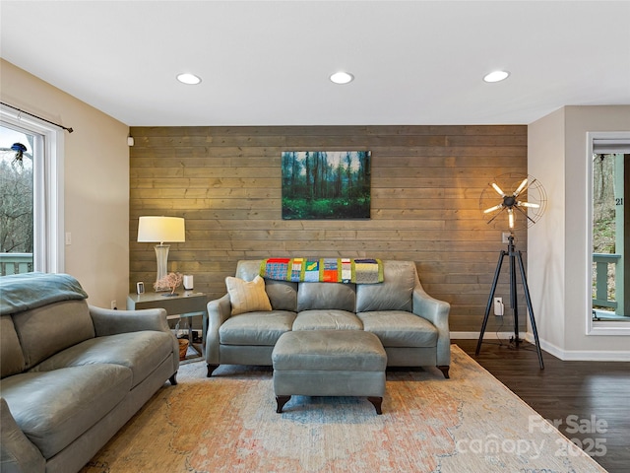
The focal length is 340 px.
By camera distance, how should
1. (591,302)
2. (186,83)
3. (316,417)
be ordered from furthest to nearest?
(591,302), (186,83), (316,417)

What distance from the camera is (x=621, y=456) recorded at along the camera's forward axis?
1.90 meters

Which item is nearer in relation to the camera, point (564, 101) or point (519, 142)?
point (564, 101)

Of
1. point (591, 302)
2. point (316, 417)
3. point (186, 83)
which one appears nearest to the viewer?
point (316, 417)

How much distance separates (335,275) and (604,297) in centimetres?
294

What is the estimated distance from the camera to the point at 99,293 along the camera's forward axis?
3.48 meters

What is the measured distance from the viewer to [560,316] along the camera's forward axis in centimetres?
341

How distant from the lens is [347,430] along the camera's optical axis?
2135 mm

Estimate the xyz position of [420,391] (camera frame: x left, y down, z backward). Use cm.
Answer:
(-83, 121, -266)

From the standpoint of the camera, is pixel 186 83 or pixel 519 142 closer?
pixel 186 83

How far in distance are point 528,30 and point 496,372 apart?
8.71 feet

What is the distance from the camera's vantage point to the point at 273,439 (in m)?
2.04

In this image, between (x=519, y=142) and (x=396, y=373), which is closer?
(x=396, y=373)

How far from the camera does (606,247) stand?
3592 mm

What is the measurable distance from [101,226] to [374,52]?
3083mm

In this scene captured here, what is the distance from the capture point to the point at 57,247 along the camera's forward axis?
2955 millimetres

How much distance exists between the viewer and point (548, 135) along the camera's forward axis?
3.56 meters

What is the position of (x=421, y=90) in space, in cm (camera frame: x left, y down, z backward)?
(-93, -128, -297)

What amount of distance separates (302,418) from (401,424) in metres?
0.64

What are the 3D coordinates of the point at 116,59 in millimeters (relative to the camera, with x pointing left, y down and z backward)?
(1414, -1259, -2426)

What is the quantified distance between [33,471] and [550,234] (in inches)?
169

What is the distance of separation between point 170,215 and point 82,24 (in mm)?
2236

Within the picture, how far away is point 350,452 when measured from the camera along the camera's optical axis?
6.29 feet
